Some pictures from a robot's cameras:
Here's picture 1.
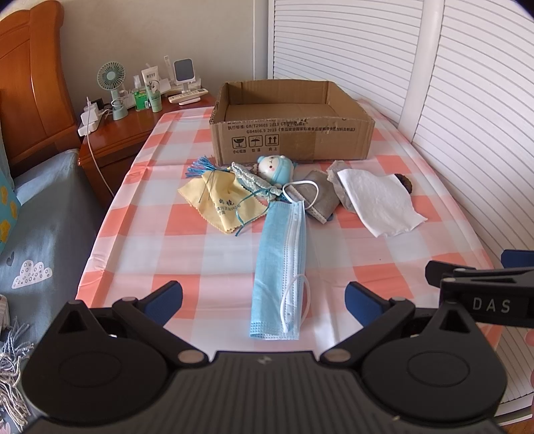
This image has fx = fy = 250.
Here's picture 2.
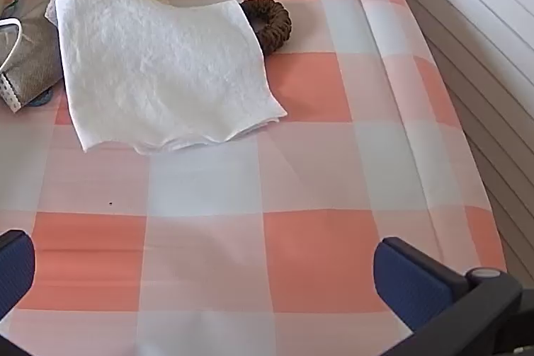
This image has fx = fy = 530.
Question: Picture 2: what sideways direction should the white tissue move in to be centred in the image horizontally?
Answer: Right

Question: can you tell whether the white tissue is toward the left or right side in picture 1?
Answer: Right

